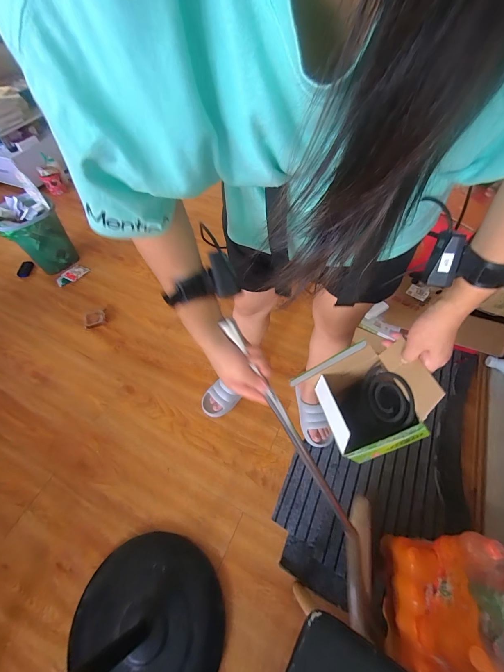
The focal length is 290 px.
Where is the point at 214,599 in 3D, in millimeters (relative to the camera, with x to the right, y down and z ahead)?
(-103, 703, 776)

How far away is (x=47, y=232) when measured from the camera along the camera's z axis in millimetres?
1397

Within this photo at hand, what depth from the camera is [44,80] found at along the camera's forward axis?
172 millimetres

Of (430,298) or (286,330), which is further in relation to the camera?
(286,330)

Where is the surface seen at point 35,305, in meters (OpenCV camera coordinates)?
(-1.132, -0.158, 1.431)

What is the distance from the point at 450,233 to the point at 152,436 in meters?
1.02

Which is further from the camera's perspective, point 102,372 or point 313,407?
point 102,372

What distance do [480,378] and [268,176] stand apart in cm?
123.6

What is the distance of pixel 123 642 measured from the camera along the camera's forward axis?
61.3cm

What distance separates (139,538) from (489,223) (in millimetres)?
1088

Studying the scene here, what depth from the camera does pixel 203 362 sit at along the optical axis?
117.3cm

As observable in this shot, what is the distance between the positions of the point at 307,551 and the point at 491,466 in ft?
2.19

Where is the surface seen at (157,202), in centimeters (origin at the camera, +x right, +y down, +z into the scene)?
(-10.7, -15.0, 31.2)

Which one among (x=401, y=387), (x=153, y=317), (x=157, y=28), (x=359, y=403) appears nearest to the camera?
(x=157, y=28)

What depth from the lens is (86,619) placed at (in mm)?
740

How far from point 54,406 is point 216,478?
72.7 centimetres

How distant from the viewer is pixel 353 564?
67.1 centimetres

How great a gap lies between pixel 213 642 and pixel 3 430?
990 mm

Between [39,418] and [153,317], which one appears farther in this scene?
[153,317]

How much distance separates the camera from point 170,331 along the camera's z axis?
1294 millimetres

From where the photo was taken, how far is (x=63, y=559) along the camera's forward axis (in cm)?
83.5

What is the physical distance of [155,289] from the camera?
141.9 centimetres

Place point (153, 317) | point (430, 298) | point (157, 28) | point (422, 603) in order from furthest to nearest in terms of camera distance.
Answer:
1. point (153, 317)
2. point (430, 298)
3. point (422, 603)
4. point (157, 28)
